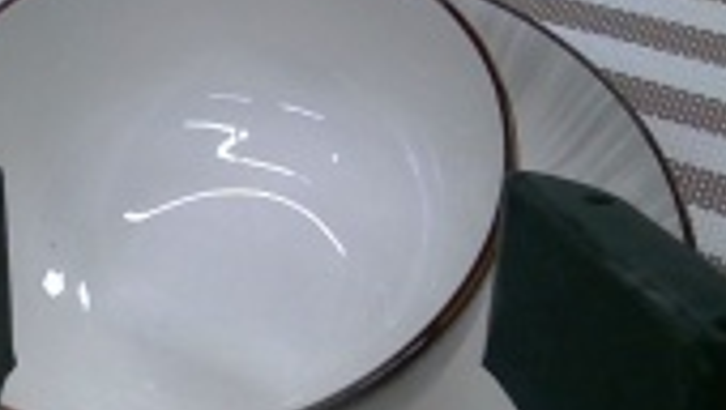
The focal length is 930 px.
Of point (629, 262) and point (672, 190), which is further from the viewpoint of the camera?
point (672, 190)

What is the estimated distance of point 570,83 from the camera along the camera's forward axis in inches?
8.78

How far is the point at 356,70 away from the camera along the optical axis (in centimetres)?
19.4

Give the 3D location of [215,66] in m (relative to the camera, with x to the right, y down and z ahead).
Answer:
(-0.033, -0.031, 0.202)

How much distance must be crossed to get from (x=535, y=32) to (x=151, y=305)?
0.362 feet

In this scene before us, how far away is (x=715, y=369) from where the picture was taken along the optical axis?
7.6 cm

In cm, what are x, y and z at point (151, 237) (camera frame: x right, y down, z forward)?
(-5.0, 0.8, 21.3)

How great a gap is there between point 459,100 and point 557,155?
0.06m

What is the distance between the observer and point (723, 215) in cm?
23.7

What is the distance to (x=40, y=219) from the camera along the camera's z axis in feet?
0.64

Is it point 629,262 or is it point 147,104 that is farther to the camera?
point 147,104

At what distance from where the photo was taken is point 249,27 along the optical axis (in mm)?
198

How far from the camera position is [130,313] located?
0.685 ft

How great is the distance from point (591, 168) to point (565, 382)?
0.430ft

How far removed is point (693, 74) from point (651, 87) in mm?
12

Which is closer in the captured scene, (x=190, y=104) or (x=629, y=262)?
(x=629, y=262)

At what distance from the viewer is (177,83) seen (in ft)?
0.66

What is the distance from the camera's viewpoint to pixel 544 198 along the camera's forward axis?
0.10 metres

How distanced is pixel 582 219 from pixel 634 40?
19.0 centimetres

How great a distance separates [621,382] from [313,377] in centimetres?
12.4

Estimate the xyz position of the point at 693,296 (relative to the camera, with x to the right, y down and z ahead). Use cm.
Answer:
(2.6, 0.7, 8.1)
